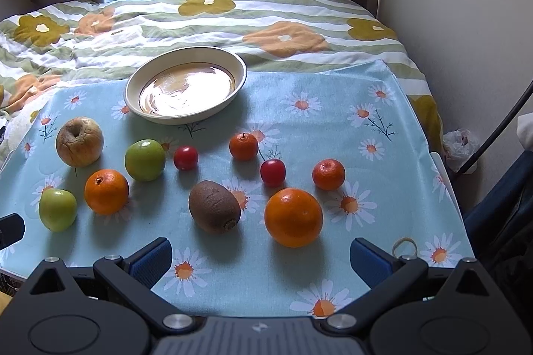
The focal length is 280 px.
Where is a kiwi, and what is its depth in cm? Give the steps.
Position in the image: (214, 208)
Endpoints: (194, 219), (232, 194)
Size in the image = √((232 - 194)² + (219 - 194)²) = 45 px
Real size ≈ 4.9 cm
Depth = focal length · real size / size in the image = 280 · 4.9 / 45 = 30.5 cm
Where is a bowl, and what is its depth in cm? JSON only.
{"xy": [185, 85], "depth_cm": 45.2}
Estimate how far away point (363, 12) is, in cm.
113.2
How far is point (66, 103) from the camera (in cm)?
45.3
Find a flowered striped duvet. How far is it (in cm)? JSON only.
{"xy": [54, 48], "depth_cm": 93.1}
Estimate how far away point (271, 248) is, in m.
0.294
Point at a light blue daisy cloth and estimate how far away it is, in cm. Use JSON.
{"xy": [353, 115], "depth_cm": 41.6}
